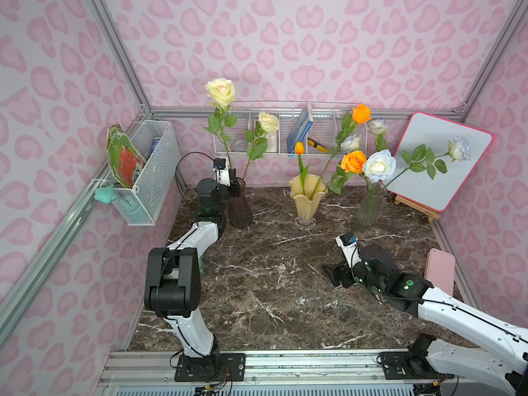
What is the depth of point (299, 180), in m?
0.956
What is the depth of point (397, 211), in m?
1.129
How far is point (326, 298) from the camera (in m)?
0.883
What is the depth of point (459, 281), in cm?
94.1
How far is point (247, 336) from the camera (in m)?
0.809
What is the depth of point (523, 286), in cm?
76.5
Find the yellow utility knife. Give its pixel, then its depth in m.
(313, 142), 0.999 m
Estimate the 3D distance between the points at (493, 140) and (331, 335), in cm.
85.0
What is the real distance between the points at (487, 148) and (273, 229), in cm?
84.2
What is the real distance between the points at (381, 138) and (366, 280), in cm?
52.7
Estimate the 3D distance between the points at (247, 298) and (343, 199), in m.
0.608
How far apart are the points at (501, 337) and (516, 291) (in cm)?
48.2
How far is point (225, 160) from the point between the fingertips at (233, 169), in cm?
12.0
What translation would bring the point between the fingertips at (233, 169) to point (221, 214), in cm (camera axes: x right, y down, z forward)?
0.0, 15.7, -15.4
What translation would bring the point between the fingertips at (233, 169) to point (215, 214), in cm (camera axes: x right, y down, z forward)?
-2.1, 15.8, -15.1
